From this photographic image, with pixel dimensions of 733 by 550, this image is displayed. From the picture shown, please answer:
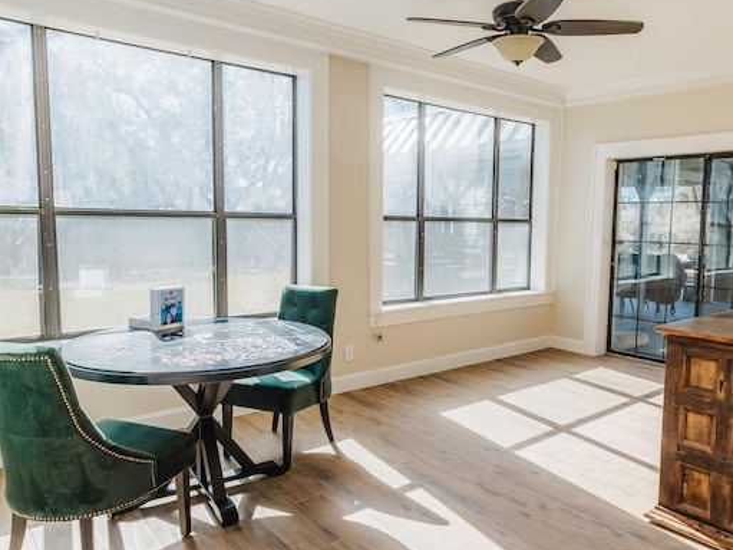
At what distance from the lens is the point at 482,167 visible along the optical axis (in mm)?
5339

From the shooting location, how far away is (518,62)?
9.94 ft

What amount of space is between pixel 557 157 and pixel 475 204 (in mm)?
1127

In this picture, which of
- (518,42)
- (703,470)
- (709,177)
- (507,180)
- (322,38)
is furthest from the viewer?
(507,180)

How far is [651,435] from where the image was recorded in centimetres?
339

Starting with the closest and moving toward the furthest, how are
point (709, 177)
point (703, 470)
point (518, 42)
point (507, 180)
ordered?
point (703, 470)
point (518, 42)
point (709, 177)
point (507, 180)

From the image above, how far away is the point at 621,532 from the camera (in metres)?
2.36

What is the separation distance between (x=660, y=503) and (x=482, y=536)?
2.88ft

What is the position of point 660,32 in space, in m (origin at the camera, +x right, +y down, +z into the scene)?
(2.06, -1.70, 3.63)

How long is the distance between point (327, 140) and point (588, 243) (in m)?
3.02

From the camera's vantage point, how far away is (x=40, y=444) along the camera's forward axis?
1.81m

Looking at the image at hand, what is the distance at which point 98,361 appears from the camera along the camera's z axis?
2.25m

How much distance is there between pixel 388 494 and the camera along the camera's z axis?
106 inches

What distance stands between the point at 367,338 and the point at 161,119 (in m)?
2.20

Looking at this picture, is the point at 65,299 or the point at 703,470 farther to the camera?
the point at 65,299

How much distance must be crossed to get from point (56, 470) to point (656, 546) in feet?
7.75

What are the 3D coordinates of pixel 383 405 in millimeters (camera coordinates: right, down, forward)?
(131, 961, 3965)

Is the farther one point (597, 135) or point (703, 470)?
point (597, 135)

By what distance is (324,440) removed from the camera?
3351 millimetres

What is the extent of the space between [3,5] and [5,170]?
0.85 metres

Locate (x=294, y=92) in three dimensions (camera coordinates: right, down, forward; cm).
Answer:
(-53, -137, 400)

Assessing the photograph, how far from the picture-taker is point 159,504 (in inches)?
103
